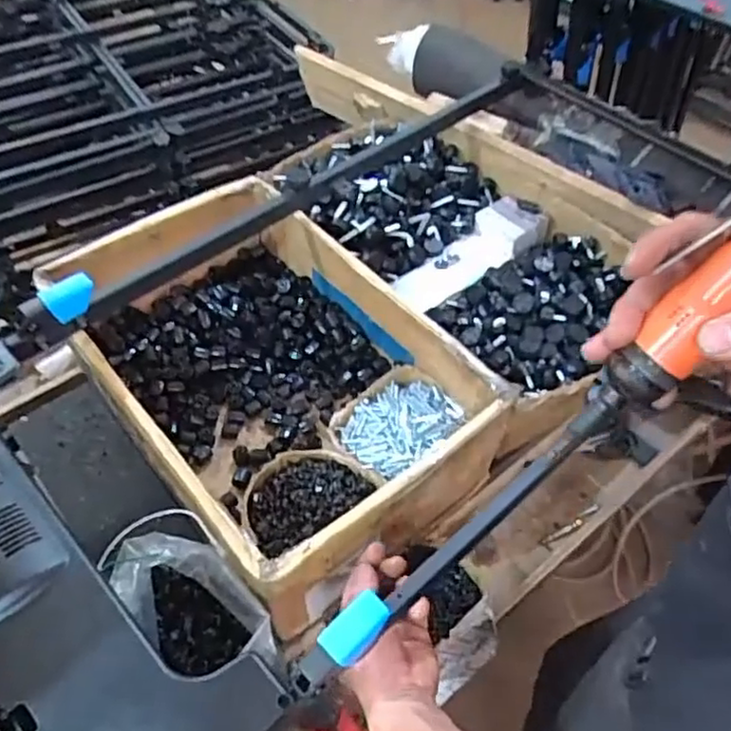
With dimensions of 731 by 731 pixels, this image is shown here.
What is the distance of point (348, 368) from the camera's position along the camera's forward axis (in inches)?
36.46

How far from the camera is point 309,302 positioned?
0.972 m

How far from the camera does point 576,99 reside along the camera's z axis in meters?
1.037

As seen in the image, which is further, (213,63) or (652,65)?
(213,63)

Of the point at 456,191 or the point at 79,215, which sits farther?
the point at 79,215

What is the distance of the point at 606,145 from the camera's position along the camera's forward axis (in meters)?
1.006

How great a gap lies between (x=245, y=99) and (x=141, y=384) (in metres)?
1.035

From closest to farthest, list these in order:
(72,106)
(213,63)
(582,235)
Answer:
(582,235) → (72,106) → (213,63)

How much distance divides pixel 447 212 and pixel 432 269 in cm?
11.2

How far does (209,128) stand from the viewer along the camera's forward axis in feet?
5.313

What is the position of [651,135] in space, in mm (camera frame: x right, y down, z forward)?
(424, -341, 988)

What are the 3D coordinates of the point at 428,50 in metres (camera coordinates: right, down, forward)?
(0.116, -0.580, 1.228)

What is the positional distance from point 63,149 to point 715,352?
5.130ft

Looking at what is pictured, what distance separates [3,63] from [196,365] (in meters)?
1.515

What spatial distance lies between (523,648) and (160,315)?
3.383 feet

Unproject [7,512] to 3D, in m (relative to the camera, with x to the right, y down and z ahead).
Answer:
(-0.306, 0.125, 0.570)

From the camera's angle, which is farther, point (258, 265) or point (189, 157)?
point (189, 157)

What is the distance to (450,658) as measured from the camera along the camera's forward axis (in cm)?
66.9

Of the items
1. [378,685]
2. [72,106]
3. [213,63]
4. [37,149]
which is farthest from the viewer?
[213,63]

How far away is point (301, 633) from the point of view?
0.730 metres

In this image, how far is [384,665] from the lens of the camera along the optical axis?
0.586 metres

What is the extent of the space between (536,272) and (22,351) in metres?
0.662

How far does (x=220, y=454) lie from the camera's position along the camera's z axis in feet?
2.842
